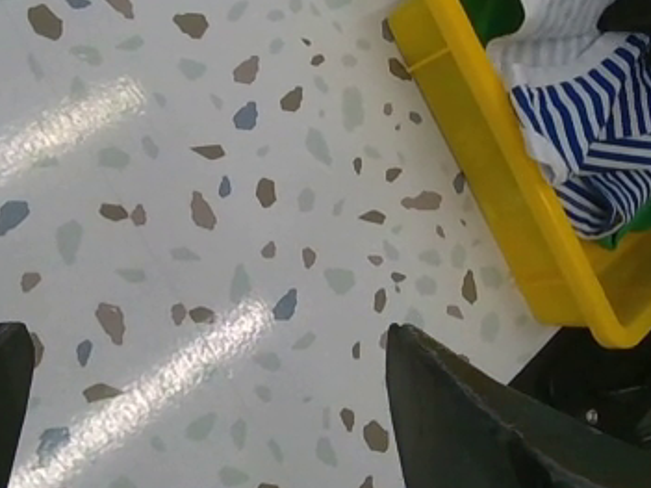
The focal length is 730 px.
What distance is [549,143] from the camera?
1.314 feet

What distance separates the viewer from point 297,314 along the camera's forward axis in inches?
15.16

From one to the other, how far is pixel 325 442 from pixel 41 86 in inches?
9.03

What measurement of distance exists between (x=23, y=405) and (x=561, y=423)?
0.099 m

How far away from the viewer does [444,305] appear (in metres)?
0.440

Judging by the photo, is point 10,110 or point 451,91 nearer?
point 10,110

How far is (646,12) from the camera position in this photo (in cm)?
40.2

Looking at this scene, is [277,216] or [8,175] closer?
[8,175]

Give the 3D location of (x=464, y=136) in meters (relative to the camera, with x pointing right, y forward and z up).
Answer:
(0.082, 0.442, 0.065)

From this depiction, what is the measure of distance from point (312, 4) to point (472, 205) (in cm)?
15.8

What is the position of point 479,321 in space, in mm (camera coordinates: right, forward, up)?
(92, 454, -47)

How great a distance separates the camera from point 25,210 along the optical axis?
0.315m

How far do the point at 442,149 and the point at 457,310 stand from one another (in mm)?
99

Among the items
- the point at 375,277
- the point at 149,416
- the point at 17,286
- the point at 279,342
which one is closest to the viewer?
the point at 17,286

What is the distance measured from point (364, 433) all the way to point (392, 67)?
216 millimetres

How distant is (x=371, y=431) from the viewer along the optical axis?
40.0 cm

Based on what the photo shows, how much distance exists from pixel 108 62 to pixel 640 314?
0.330 meters

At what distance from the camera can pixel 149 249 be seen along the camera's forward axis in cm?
34.5

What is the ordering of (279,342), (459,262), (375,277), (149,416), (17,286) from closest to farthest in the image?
(17,286)
(149,416)
(279,342)
(375,277)
(459,262)

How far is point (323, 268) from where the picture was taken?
0.398 metres

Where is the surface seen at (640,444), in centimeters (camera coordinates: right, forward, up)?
(20.9, 51.0, -13.3)

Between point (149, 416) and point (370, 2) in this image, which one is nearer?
point (149, 416)

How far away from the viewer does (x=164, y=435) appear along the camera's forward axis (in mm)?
337
